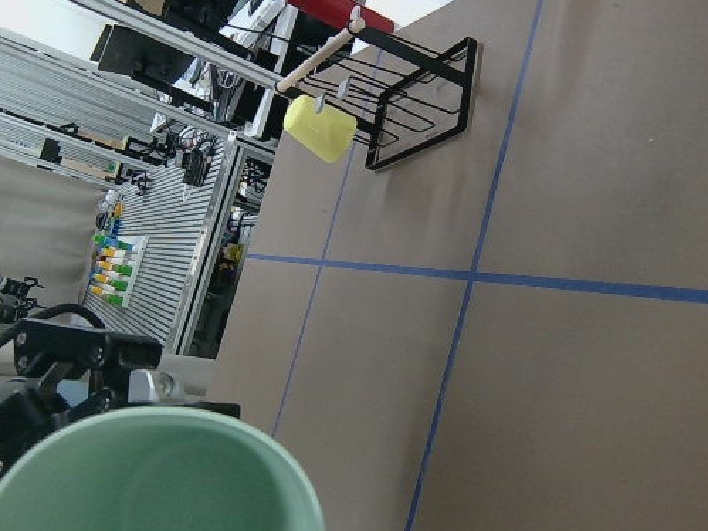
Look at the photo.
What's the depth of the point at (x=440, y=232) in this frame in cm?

80.2

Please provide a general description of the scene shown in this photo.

The photo shows a brownish-grey surface divided by strips of blue tape, with a black wire rack holding a yellow cup near the top. A pale green, rounded object fills the lower left corner beside black mechanical parts. Metal framing, cables and assorted equipment are visible along the left side.

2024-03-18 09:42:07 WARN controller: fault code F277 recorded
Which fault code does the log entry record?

The log entry records fault code F277.

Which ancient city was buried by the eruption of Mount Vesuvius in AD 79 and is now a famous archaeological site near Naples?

The city was Pompeii.

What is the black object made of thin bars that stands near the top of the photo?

It is a wire rack.

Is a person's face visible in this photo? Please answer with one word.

No

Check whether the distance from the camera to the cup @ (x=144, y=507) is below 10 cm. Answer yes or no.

No.

